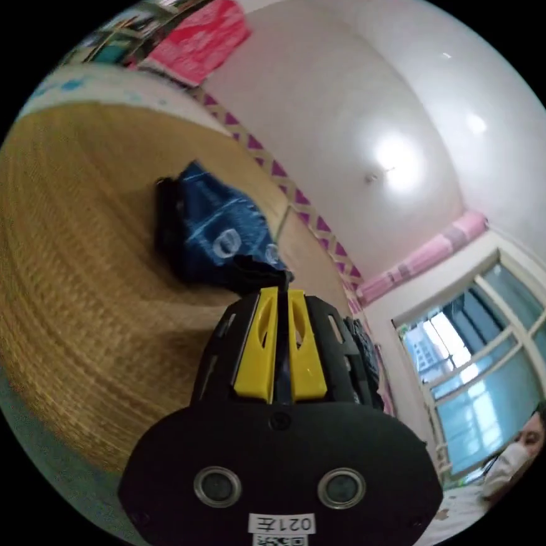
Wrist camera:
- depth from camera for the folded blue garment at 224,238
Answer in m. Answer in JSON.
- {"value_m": 0.36}
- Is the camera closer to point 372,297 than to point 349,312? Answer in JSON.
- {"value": false}
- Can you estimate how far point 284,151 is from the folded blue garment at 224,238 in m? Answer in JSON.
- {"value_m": 1.97}
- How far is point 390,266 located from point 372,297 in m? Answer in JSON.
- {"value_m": 0.57}
